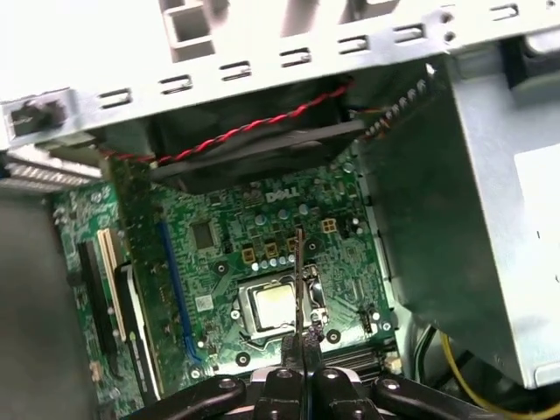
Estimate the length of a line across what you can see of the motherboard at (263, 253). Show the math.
Actual span ≈ 24.4 cm
Edge pixels: (75, 298), (370, 228)
Apparent span = √((370 − 75)² + (298 − 228)²) = 303 px
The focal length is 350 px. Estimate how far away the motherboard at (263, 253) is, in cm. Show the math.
Distance from the camera = focal length × actual span ÷ apparent span = 350 × 24.4 ÷ 303 = 28.2 cm
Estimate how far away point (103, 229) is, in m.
0.276
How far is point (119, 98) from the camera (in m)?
0.123
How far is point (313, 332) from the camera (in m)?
0.277
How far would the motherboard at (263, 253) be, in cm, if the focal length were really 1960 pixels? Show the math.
Distance from the camera = focal length × actual span ÷ apparent span = 1960 × 24.4 ÷ 303 = 157.8 cm
